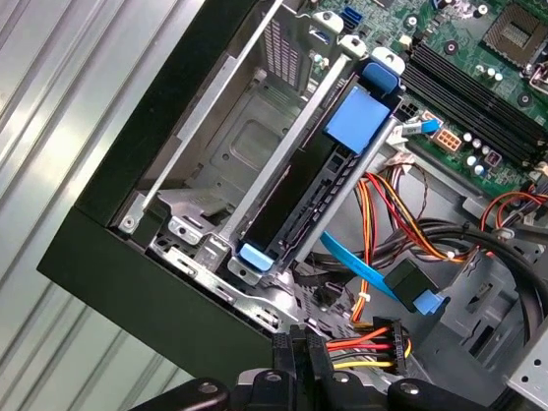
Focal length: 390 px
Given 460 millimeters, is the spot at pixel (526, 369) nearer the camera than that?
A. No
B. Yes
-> B
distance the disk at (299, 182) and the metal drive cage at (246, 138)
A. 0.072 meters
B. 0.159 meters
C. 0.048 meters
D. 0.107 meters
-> B
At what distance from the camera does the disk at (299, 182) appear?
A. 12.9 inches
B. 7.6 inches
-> B
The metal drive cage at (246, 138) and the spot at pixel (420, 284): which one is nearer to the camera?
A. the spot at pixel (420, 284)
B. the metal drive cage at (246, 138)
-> A
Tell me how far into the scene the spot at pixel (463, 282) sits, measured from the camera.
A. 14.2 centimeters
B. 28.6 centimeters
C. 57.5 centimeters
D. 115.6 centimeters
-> B
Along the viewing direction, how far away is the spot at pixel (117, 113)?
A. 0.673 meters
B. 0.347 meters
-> B
